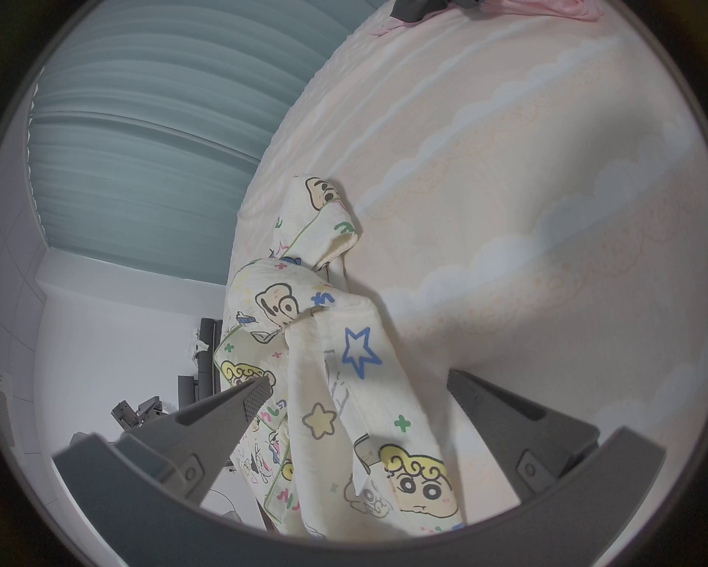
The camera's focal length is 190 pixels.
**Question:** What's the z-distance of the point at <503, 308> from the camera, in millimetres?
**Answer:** approximately 57 millimetres

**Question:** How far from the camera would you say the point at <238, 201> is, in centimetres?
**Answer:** approximately 128.3 centimetres

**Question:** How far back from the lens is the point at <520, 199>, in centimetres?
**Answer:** approximately 5.5 centimetres

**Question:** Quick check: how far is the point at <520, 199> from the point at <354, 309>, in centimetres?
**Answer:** approximately 9.2 centimetres

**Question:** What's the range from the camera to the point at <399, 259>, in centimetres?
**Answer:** approximately 9.7 centimetres

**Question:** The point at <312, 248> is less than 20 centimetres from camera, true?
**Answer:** yes

